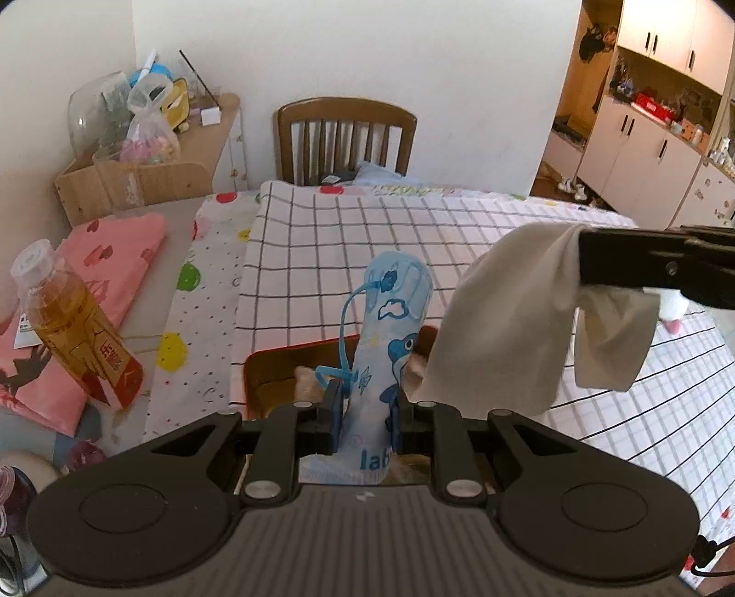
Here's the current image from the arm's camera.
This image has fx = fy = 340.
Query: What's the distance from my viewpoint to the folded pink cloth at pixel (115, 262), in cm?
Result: About 39.5cm.
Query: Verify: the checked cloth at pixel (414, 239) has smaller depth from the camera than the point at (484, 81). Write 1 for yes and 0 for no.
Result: 1
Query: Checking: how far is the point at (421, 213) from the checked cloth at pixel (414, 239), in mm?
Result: It's about 80mm.
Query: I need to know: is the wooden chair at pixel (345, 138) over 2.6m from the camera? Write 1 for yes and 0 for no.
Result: 0
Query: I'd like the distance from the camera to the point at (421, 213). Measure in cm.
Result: That's 55.6cm.
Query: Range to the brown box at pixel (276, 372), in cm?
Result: The depth is 30.5cm.
